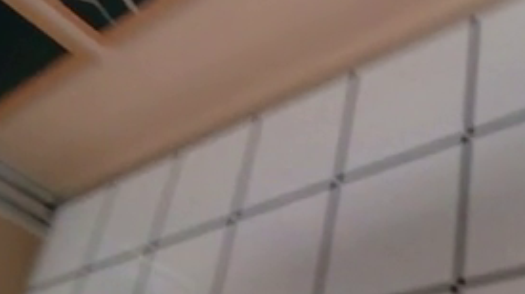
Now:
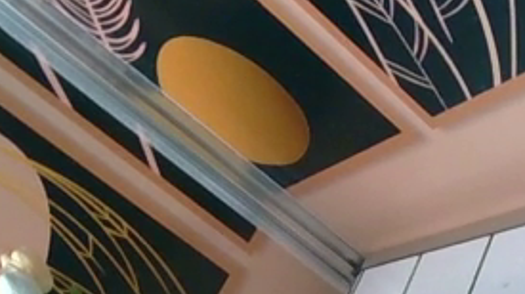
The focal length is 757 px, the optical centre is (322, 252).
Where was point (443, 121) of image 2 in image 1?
[113, 37]
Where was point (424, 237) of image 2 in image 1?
[118, 168]
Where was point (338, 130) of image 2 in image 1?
[3, 56]
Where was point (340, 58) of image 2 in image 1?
out of view
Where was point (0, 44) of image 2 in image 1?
out of view
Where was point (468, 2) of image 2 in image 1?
out of view
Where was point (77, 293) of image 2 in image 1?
out of view
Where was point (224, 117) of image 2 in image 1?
out of view
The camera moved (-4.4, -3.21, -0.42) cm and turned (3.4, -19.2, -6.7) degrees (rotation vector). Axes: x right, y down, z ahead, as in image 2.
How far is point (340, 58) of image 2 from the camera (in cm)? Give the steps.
Match in image 1: out of view, so can't triangulate
Depth: about 64.5 cm
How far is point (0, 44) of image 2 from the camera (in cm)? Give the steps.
Match in image 1: out of view, so can't triangulate
Depth: about 76.2 cm
